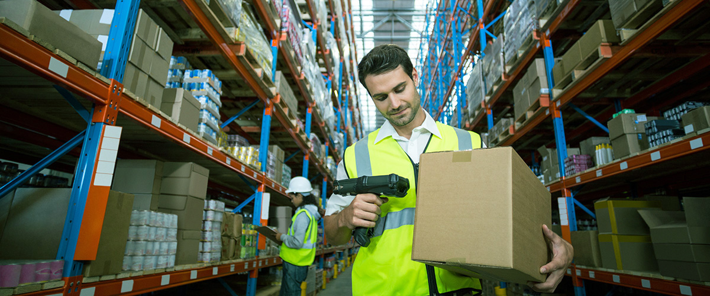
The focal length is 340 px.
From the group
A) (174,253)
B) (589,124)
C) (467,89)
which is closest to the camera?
(174,253)

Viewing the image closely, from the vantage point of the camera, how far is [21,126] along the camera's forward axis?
2748mm

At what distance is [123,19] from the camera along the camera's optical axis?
1.99m

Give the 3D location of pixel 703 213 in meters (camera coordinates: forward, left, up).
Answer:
(2.43, -2.47, -0.46)

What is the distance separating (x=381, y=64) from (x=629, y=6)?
2816 mm

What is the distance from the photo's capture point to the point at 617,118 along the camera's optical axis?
10.8 feet

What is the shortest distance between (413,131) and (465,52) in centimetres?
729

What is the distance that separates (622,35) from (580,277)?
96.6 inches

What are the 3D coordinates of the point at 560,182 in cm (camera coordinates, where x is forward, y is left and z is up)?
(425, -254, -43)

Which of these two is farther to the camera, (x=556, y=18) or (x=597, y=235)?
(x=556, y=18)

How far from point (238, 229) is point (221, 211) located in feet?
1.28

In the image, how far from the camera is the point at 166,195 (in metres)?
2.75

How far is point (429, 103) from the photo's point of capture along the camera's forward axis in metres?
15.3

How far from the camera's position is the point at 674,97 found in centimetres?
425

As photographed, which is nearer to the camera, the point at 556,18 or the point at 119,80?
the point at 119,80

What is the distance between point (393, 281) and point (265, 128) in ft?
11.6

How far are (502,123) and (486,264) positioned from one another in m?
5.86

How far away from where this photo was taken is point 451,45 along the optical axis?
1219 centimetres

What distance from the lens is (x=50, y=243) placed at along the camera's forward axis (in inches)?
69.8

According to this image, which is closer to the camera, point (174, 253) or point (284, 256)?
point (174, 253)

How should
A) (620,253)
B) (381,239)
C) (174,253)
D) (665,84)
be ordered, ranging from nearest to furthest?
(381,239), (174,253), (620,253), (665,84)

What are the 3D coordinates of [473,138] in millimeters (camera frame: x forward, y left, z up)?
(1465, -507, 42)

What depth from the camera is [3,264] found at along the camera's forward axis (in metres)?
1.47
